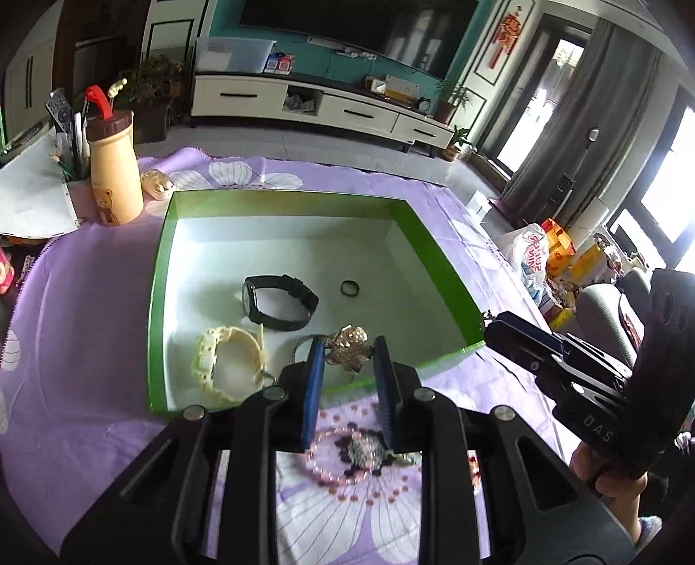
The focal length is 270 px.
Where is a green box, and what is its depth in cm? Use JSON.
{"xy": [286, 196], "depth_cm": 26.8}
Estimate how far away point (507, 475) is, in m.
0.04
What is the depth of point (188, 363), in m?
0.19
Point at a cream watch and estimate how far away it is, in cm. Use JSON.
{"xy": [225, 364], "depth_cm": 19.8}
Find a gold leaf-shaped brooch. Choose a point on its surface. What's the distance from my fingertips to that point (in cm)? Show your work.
Where the fingertips would meet: pixel (346, 345), depth: about 13.1 cm
Gold leaf-shaped brooch: pixel (348, 356), depth: about 11.9 cm
Ahead = object depth - fingertip depth = 11.9 - 13.1 = -1.2 cm
Right of the fingertips: about 0.1 cm
Down from the fingertips: about 0.2 cm
Distance = sqrt(ahead^2 + right^2 + down^2) = sqrt((-1.2)^2 + 0.1^2 + 0.2^2) = 1.2 cm
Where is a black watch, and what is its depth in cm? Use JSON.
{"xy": [277, 304], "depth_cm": 25.8}
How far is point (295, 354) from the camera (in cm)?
22.8
